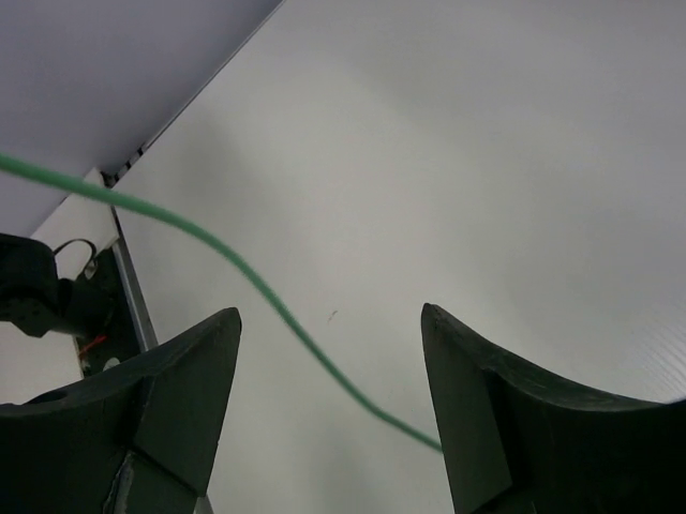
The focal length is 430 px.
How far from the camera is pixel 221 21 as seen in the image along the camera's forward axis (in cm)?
62.1

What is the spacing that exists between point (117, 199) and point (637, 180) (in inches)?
24.49

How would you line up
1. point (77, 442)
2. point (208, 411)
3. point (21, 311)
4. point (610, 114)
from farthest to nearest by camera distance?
point (21, 311), point (610, 114), point (208, 411), point (77, 442)

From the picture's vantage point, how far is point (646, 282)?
0.857 feet

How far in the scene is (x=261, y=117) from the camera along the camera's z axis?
0.518 meters

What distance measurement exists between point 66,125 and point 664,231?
73.2cm

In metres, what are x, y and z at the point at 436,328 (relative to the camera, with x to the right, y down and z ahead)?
(0.027, 0.020, 0.126)

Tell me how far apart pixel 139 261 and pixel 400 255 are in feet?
1.182

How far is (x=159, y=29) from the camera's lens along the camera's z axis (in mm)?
592

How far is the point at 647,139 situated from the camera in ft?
0.951

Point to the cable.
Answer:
(263, 286)

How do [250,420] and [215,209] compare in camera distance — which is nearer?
[250,420]

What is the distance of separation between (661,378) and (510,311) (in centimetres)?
9.2

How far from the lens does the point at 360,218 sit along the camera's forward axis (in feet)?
1.274

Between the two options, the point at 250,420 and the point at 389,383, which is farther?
the point at 250,420

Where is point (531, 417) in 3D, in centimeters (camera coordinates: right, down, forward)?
(2.8, 2.3, 6.2)

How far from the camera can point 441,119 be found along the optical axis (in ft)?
1.254

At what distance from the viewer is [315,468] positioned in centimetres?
32.5
